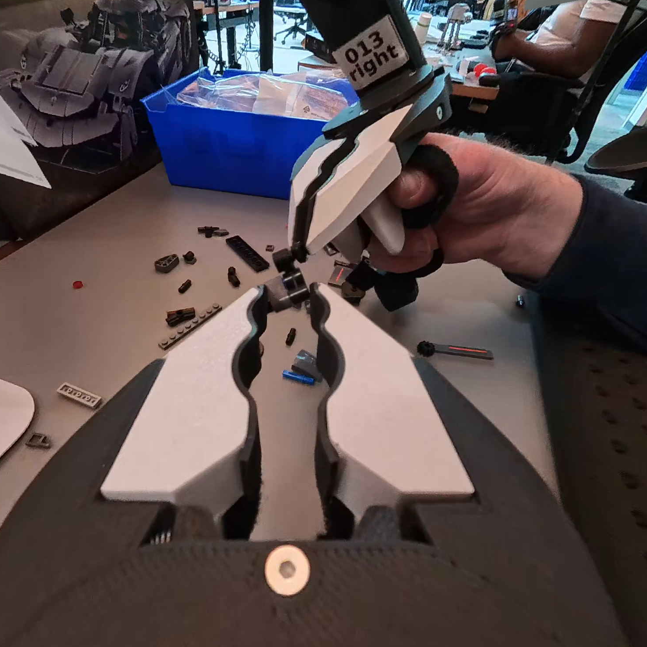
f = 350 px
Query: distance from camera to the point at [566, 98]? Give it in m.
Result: 1.531 metres
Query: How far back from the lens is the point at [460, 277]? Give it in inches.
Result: 15.1 inches
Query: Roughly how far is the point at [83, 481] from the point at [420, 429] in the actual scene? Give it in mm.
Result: 66 millimetres
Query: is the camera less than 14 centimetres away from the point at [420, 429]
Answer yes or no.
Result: yes
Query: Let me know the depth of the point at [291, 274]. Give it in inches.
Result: 5.8 inches
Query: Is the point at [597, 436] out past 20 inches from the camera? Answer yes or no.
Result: no
